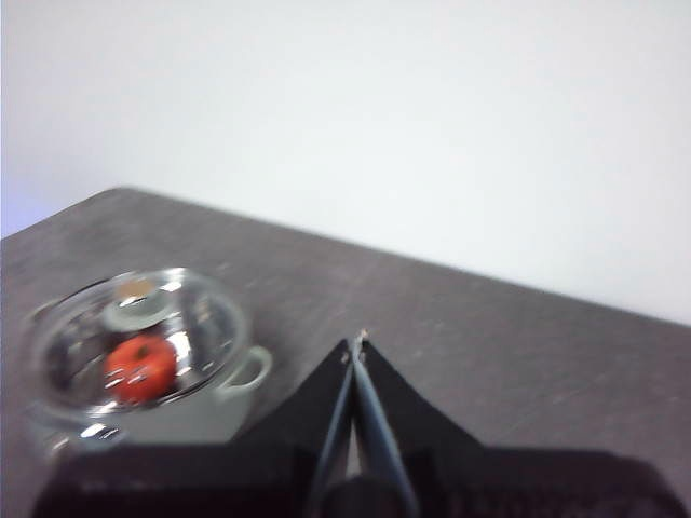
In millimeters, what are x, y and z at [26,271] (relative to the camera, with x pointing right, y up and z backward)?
(-578, -25, -863)

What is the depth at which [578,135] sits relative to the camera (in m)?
0.764

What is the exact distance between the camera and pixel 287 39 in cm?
84.8

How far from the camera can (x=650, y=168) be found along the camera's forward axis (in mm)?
752

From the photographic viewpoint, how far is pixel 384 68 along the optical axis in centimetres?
81.5

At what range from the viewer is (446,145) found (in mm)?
848

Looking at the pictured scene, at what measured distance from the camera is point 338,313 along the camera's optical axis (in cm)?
82.7

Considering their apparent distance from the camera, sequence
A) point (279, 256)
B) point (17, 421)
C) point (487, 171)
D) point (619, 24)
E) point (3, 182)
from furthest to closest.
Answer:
point (3, 182), point (279, 256), point (487, 171), point (619, 24), point (17, 421)

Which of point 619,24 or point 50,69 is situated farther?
point 50,69

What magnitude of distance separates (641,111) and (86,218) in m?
1.039

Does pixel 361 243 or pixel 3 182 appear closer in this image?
pixel 361 243

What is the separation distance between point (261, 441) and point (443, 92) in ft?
2.625

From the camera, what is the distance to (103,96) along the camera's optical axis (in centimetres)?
104.8

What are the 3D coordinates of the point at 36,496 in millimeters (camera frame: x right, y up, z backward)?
(-344, -260, -525)

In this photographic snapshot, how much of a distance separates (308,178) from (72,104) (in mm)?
567

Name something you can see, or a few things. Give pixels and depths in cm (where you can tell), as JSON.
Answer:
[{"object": "lid", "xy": [162, 324]}, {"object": "pot", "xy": [130, 421], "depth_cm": 47.3}, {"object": "orange-red pumpkin", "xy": [139, 367], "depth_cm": 55.9}]

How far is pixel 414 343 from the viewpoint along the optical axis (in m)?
0.776

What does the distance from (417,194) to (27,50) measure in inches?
35.15
